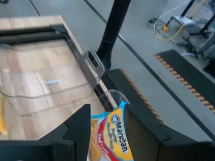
How do I reposition the tool tip sideways and up or down so it's aimed at the blue packet near column 111, row 137? Right 2.3 centimetres / down 17.3 centimetres.
how far do the fingers have to go forward to get to the blue packet near column 111, row 137 17.7 centimetres.
